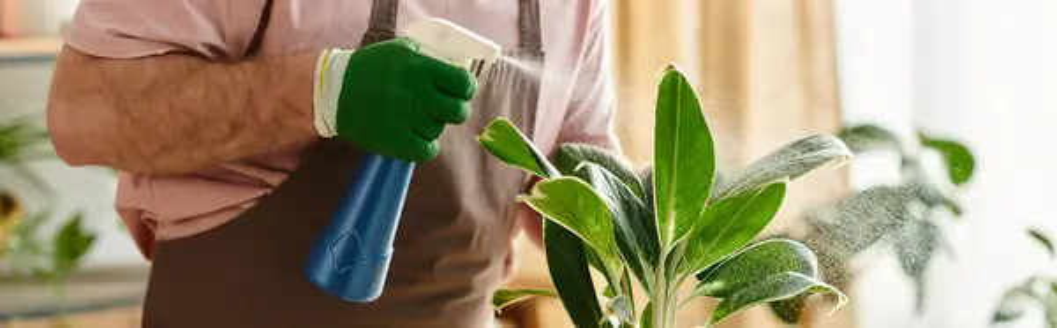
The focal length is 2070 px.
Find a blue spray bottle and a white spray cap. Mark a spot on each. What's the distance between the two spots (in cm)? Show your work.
Blue spray bottle: at (383, 184), depth ~ 169.4 cm
White spray cap: at (451, 43), depth ~ 160.1 cm
Offset across the image ~ 12.5 cm
Depth offset = 169.4 - 160.1 = 9.3 cm
Distance = sqrt(offset across the image**2 + depth offset**2) = sqrt(12.5**2 + 9.3**2) = 15.6 cm
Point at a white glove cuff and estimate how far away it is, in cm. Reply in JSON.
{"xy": [328, 90], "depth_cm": 163.2}
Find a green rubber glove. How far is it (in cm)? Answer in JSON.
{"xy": [390, 99], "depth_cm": 159.8}
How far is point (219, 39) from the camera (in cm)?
176.0
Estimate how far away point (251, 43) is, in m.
1.789
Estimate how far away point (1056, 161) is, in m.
2.105
